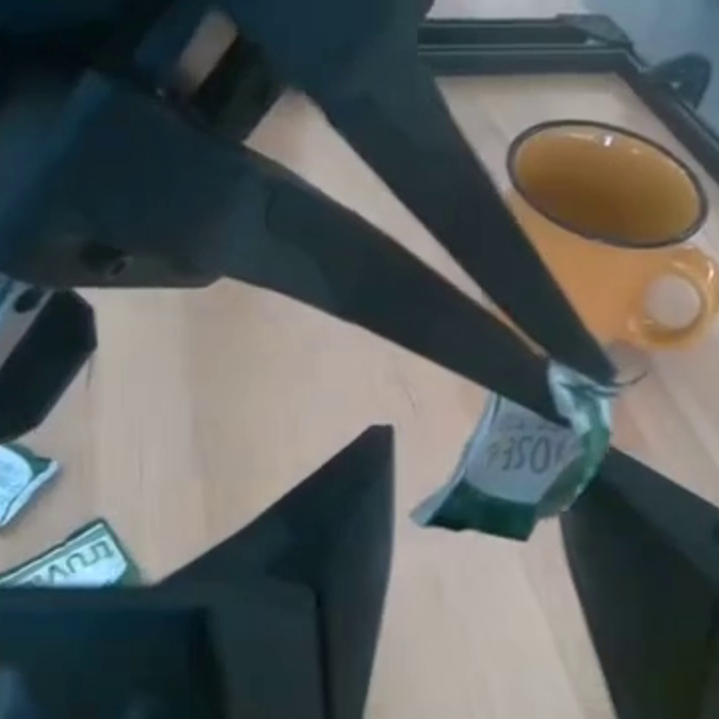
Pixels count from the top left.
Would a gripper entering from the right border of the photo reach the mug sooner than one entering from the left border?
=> Yes.
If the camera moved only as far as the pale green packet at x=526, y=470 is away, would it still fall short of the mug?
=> Yes.
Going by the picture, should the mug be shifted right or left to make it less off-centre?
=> Left.
